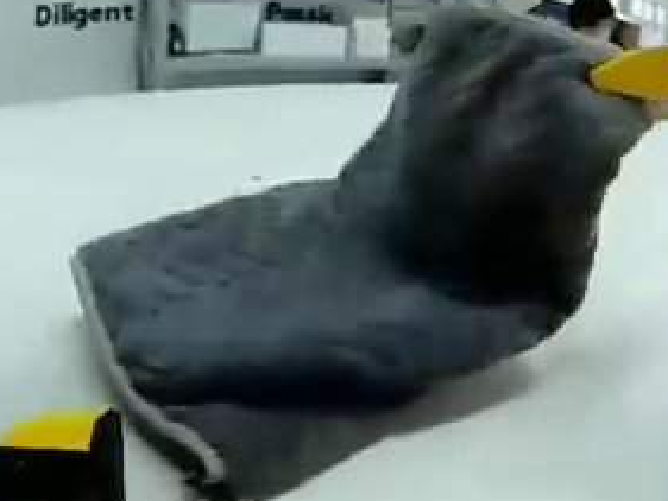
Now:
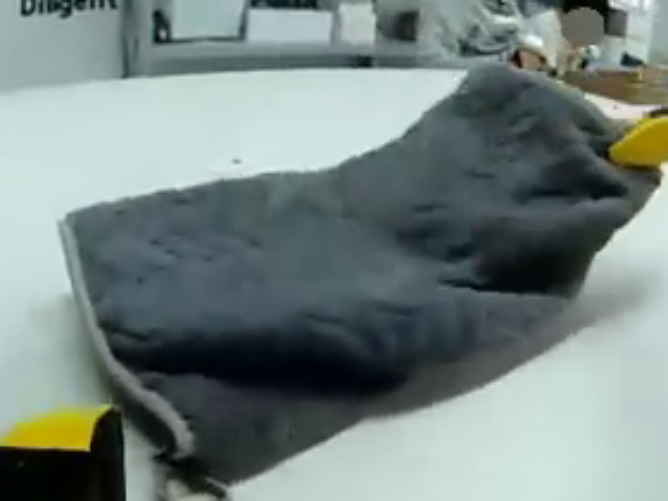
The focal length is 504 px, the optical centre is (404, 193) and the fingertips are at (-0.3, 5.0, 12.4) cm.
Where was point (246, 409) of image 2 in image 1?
[269, 433]
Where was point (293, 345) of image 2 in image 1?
[308, 366]
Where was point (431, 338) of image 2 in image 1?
[444, 347]
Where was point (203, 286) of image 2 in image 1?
[219, 311]
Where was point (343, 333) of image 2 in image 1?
[355, 350]
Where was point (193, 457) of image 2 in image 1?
[224, 482]
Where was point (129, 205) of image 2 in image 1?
[140, 233]
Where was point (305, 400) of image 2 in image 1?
[325, 420]
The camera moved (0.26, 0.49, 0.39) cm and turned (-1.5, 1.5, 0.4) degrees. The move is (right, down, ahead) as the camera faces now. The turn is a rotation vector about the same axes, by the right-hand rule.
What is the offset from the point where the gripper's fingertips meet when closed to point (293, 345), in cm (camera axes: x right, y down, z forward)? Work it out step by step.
In image 1: (308, 366)
Lens distortion: small
Without the rotation = (308, 366) rotated by (1.5, -1.5, -0.4) degrees = (296, 353)
Parallax in y = 353 - 345 = 8 px, too small to triangulate
Estimated depth ≈ 19.6 cm
Right of the camera ≈ -4.5 cm
Down from the camera ≈ 6.2 cm
Offset = (right, down, depth) - fingertips = (-4.5, 6.2, 19.6) - (-0.3, 5.0, 12.4) = (-4.2, 1.2, 7.2) cm
Between the fingers? no
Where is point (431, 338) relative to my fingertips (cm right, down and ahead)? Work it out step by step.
In image 1: (444, 347)
Lens distortion: small
Without the rotation = (444, 347) rotated by (1.5, -1.5, -0.4) degrees = (432, 332)
Parallax in y = 332 - 338 = -6 px, too small to triangulate
Estimated depth ≈ 21.9 cm
Right of the camera ≈ 1.2 cm
Down from the camera ≈ 6.5 cm
Offset = (right, down, depth) - fingertips = (1.2, 6.5, 21.9) - (-0.3, 5.0, 12.4) = (1.5, 1.5, 9.5) cm
Between the fingers? no
